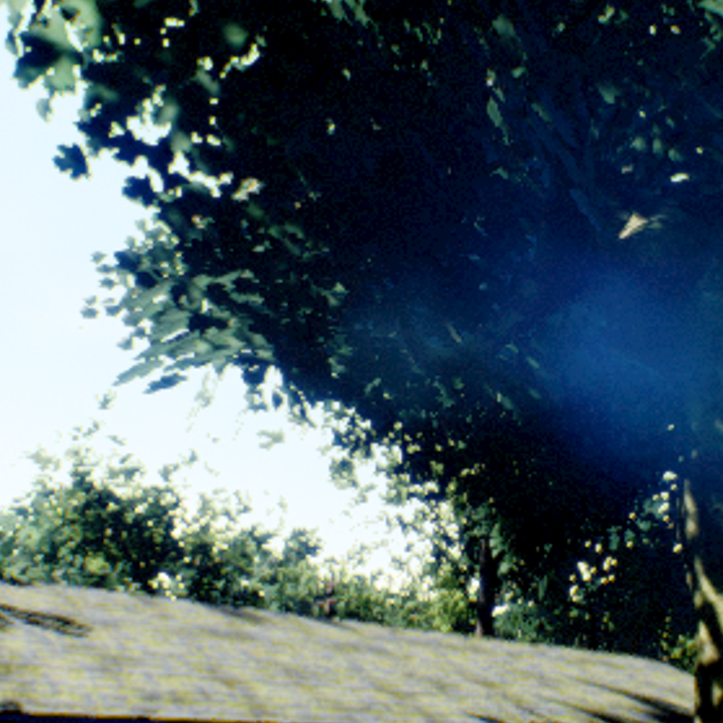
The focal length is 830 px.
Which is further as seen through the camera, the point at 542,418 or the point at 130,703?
the point at 542,418

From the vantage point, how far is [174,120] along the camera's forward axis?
7.15 metres

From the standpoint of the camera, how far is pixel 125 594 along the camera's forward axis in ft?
57.5

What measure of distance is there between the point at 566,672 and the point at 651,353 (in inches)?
432

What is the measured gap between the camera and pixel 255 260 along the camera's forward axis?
727 centimetres

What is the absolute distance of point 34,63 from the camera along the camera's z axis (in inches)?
262

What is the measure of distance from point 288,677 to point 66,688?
3828 millimetres

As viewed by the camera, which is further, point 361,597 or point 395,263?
point 361,597

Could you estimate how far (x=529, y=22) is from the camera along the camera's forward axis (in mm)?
3787

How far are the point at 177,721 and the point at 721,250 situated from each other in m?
12.3

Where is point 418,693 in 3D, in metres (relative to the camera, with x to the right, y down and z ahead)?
(1.08, 5.89, 14.87)

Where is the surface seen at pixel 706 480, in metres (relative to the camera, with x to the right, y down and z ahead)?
(4.76, 1.64, 10.87)

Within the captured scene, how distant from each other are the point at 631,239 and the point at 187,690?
8.84 metres

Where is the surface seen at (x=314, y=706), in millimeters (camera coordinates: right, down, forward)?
(-632, 5190, 12871)

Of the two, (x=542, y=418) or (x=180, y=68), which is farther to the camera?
(x=542, y=418)

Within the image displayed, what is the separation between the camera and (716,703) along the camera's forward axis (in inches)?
389

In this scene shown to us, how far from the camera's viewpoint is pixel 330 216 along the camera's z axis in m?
7.37

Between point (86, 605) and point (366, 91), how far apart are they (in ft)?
42.2

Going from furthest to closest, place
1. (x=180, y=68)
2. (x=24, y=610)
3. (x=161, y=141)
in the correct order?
(x=24, y=610) → (x=161, y=141) → (x=180, y=68)

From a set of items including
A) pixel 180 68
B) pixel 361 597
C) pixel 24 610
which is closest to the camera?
pixel 180 68

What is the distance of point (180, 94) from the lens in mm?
7048

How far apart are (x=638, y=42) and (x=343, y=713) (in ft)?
34.9

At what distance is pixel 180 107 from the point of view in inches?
280
